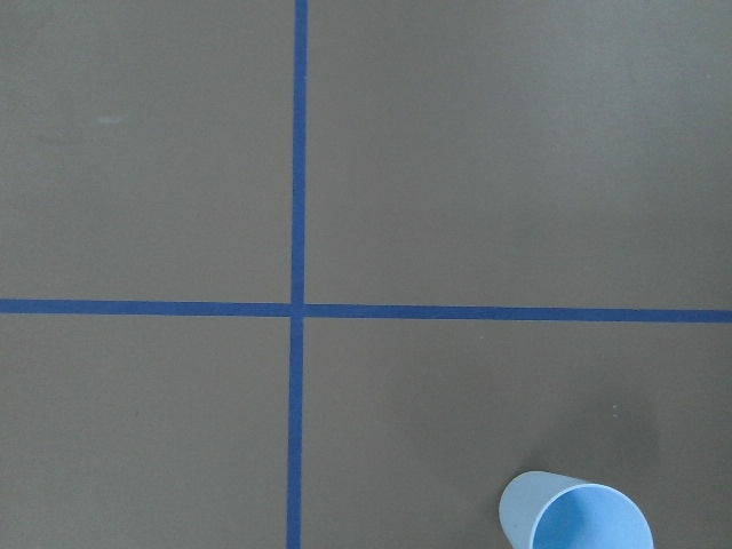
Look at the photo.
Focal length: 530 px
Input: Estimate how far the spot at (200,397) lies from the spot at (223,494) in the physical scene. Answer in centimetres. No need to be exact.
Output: 7 cm
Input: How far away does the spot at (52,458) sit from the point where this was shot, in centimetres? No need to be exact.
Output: 37 cm
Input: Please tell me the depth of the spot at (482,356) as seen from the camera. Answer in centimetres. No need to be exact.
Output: 40 cm
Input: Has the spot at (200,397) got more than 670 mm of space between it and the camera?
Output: no
